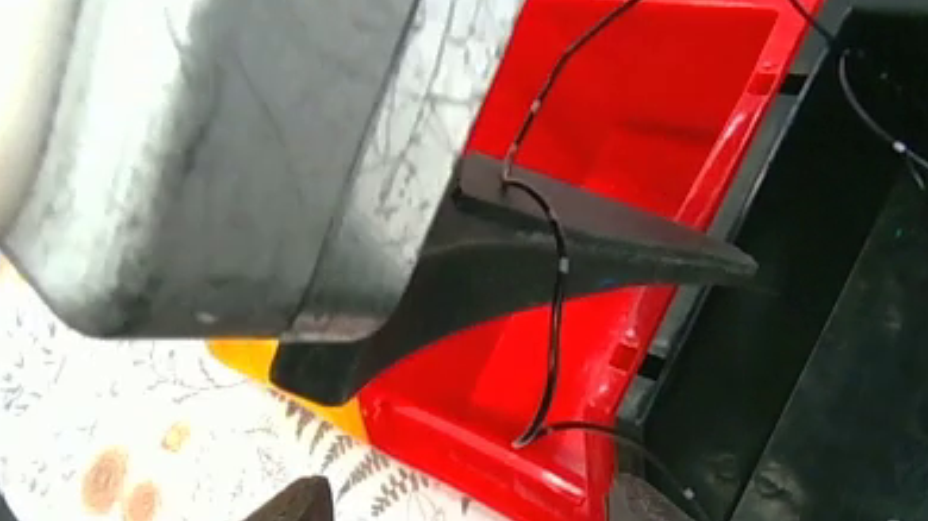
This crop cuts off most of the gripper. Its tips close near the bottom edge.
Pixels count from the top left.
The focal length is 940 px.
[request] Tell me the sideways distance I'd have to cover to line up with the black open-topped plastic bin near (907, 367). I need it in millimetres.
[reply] Something like 134 millimetres right.
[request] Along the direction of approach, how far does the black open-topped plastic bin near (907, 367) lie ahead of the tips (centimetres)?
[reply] That'd be 10.7 centimetres.
